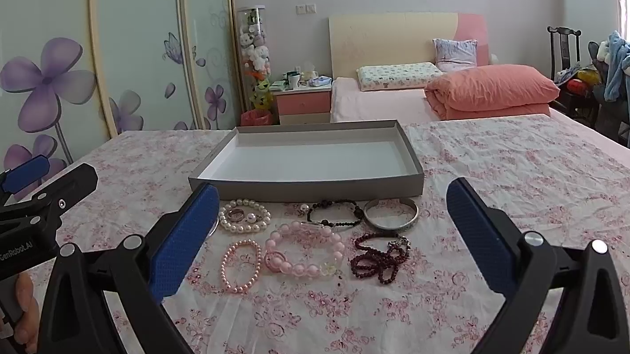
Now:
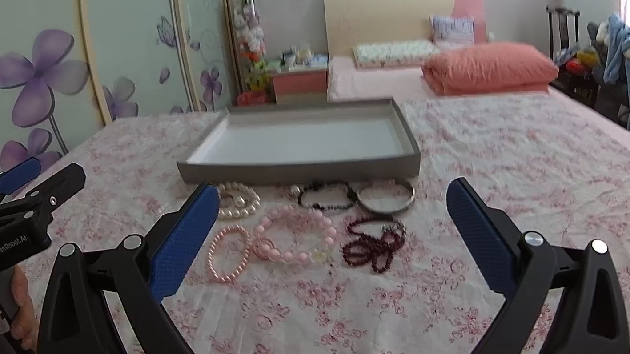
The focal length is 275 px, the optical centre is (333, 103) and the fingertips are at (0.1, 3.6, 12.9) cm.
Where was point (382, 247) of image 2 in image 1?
[388, 261]
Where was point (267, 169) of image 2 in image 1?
[276, 186]
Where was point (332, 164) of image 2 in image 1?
[339, 182]
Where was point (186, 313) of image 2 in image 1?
[200, 321]
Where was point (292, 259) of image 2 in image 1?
[303, 272]
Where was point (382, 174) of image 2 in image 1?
[387, 194]
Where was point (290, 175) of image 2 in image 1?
[299, 192]
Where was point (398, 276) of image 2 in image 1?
[402, 288]
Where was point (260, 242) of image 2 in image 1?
[272, 256]
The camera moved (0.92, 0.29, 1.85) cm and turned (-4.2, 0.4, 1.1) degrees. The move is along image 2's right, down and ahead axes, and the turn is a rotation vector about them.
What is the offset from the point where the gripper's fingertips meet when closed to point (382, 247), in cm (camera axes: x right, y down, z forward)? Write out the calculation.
In image 1: (388, 261)
Lens distortion: too large to triangulate
Depth by eye ≈ 22.5 cm
Right of the camera ≈ 4.5 cm
Down from the camera ≈ 13.3 cm
From the fingertips = (right, down, depth) - fingertips = (4.5, 13.3, 22.5) - (0.1, 3.6, 12.9) = (4.4, 9.7, 9.6) cm
Would the fingertips close on that exact spot? no
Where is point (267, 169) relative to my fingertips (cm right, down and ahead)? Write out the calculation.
In image 1: (276, 186)
Lens distortion: small
Without the rotation = (276, 186) rotated by (4.2, -0.4, -1.1) degrees = (276, 166)
Shift in x = 276 - 267 = 9 px, too small to triangulate
Depth by eye ≈ 32.0 cm
Right of the camera ≈ -8.0 cm
Down from the camera ≈ 8.0 cm
From the fingertips = (right, down, depth) - fingertips = (-8.0, 8.0, 32.0) - (0.1, 3.6, 12.9) = (-8.1, 4.4, 19.1) cm
Would the fingertips close on that exact spot? no
